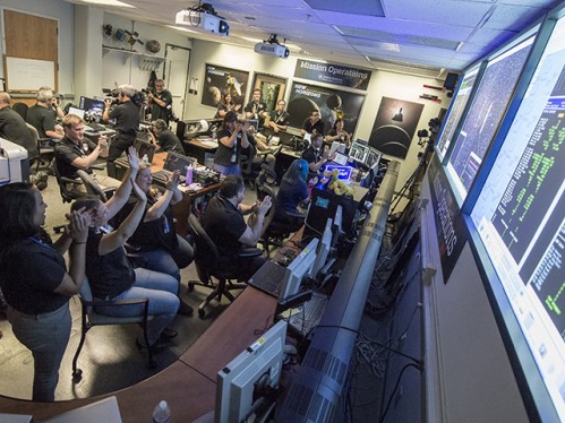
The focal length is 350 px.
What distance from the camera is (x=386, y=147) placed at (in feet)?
28.5

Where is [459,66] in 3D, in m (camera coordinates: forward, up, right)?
(5.64, 2.20, 2.64)

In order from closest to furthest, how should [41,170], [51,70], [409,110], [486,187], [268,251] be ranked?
[486,187] → [268,251] → [41,170] → [51,70] → [409,110]

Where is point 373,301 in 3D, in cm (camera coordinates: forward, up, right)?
(349, -86, 85)

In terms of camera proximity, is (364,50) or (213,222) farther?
(364,50)

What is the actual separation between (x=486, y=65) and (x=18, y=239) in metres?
4.23

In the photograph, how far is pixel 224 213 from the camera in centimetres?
290

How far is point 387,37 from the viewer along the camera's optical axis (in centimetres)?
389

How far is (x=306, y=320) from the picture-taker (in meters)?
2.14

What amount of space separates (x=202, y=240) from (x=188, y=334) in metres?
0.80

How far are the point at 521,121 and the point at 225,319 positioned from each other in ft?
6.11

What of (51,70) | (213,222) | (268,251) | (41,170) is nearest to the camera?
(213,222)

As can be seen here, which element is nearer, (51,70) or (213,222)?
(213,222)

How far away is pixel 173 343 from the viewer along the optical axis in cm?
277

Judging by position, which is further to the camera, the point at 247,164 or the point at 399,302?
the point at 247,164

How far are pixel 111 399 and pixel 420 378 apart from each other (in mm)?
1489

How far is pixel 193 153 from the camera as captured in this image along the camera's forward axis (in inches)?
244

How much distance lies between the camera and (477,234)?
183 centimetres

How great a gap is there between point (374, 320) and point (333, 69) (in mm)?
7024

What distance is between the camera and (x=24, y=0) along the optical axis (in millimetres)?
5818

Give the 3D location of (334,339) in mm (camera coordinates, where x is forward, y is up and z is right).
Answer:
(1663, -595, 233)

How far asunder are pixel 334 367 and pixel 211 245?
1.68 metres

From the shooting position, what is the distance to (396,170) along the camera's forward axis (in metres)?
7.60
